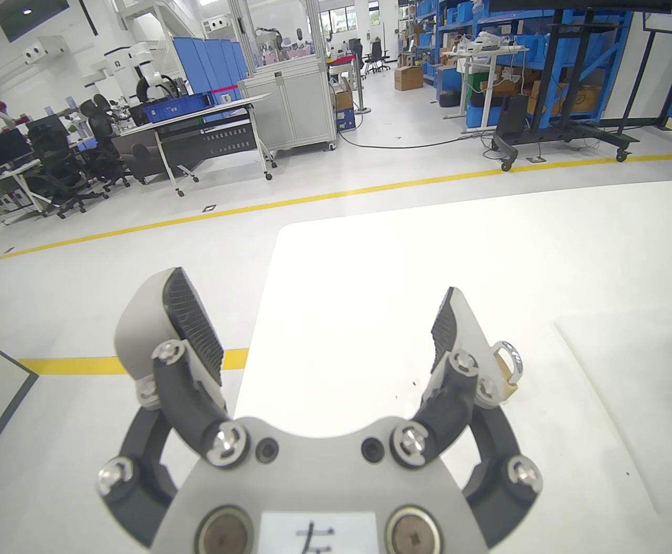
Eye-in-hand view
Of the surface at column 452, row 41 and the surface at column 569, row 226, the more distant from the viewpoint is the surface at column 452, row 41.
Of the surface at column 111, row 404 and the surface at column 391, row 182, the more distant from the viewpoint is the surface at column 391, row 182.
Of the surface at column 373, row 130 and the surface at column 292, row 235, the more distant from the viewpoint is the surface at column 373, row 130.
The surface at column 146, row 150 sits 3.0 metres from the camera.
